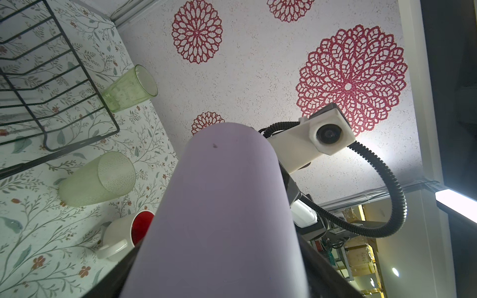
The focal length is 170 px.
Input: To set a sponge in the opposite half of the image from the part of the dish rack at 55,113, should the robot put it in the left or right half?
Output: right
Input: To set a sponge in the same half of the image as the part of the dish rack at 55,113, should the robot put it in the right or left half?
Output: left
